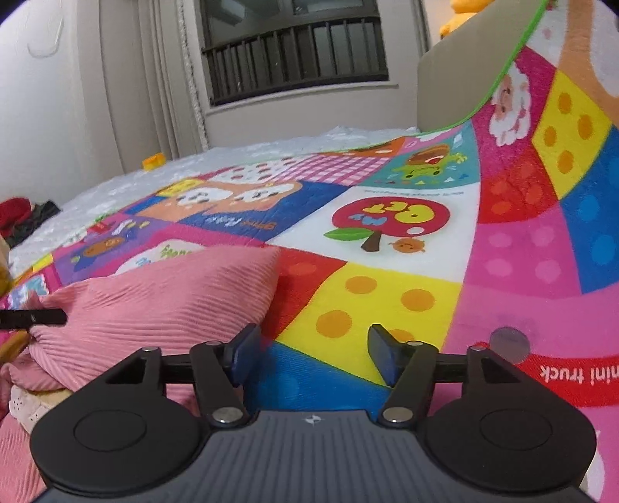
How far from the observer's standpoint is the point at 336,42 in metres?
1.674

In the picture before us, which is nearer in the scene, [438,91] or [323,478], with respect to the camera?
[323,478]

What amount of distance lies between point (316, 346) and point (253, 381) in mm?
43

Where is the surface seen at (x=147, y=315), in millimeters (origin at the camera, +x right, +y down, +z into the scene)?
(-89, 29, 136)

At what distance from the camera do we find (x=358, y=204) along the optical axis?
0.354 metres

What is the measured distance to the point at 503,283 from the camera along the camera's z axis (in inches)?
7.00

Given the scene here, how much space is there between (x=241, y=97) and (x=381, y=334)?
2.347m

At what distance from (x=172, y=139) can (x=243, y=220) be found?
220.0 centimetres

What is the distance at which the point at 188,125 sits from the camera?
6.448ft

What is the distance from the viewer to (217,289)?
0.536 ft

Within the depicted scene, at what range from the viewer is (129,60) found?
1.532 m

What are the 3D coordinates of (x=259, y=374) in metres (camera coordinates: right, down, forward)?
(-0.031, 0.064, 0.154)

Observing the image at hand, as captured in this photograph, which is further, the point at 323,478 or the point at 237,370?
the point at 237,370

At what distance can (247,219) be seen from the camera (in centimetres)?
35.9

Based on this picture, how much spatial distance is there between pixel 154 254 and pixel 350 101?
6.238 ft

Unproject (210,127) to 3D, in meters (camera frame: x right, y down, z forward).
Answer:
(-0.826, -1.073, 2.042)

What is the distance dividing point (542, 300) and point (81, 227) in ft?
2.874

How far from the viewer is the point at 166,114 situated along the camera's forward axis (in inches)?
75.22

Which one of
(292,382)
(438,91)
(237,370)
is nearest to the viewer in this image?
(237,370)

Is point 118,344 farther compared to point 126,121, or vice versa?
point 126,121

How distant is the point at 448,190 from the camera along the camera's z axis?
334 mm

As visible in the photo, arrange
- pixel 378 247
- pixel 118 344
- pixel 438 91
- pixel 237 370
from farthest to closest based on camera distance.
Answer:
pixel 438 91 > pixel 378 247 > pixel 118 344 > pixel 237 370

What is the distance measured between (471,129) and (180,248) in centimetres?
47.6
